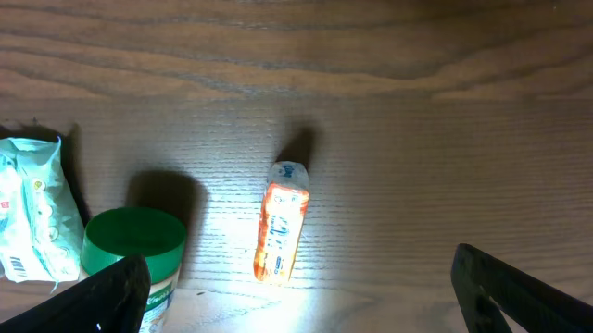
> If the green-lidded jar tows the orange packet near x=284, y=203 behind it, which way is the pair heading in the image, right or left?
Left
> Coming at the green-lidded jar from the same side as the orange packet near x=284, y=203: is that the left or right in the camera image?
Right
